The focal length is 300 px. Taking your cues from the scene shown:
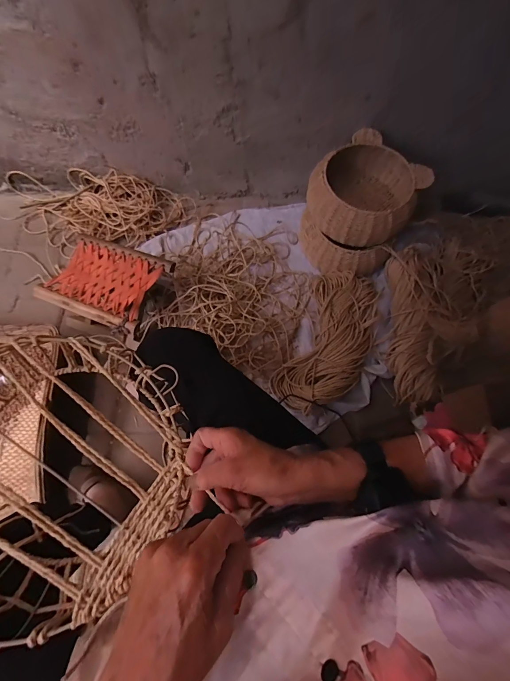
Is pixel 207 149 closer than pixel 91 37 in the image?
No

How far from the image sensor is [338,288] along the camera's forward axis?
0.987 metres

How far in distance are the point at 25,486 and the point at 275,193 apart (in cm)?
121.6

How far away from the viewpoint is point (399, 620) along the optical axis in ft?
0.599

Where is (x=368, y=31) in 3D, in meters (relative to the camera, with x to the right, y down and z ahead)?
(0.283, -0.769, 0.760)

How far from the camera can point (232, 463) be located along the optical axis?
11.45 inches

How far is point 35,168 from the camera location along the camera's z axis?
3.451ft

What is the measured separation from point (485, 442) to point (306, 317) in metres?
0.712

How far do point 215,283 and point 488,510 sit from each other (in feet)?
2.932

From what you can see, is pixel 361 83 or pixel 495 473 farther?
pixel 361 83

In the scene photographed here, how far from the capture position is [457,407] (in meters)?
0.547

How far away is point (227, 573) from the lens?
9.26 inches

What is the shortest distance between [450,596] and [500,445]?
0.179m

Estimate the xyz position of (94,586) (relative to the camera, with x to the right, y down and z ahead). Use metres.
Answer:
(-0.155, 0.238, 0.295)

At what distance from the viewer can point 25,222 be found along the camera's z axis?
1.096 meters

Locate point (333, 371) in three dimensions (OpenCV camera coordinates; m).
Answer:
(0.216, 0.086, 0.845)

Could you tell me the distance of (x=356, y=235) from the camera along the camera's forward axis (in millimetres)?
900

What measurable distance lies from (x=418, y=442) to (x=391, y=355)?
1.971ft

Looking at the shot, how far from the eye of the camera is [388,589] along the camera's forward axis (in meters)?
0.194

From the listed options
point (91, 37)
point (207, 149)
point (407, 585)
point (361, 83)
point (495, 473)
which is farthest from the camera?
point (207, 149)

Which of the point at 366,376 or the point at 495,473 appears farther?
the point at 366,376

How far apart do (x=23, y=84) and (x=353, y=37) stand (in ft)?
2.842

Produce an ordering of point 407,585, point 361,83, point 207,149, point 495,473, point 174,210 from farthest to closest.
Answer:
point 174,210, point 207,149, point 361,83, point 495,473, point 407,585
